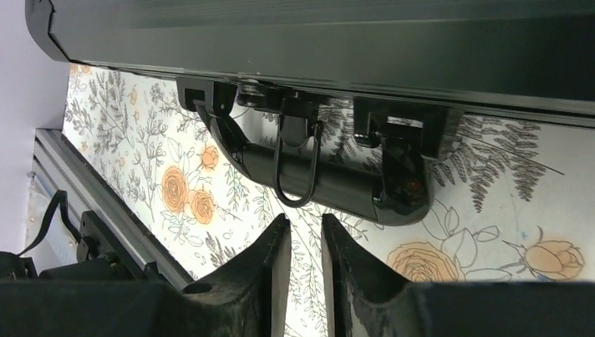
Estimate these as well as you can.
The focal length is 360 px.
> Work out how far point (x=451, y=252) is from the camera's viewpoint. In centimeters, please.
16.2 centimeters
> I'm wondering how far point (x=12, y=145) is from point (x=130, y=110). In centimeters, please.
30.1 centimeters
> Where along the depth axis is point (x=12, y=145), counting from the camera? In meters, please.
0.522 meters
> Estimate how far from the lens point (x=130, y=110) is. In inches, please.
13.8 inches
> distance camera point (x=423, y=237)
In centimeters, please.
17.1 centimeters
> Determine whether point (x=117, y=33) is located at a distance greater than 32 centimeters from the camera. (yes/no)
No
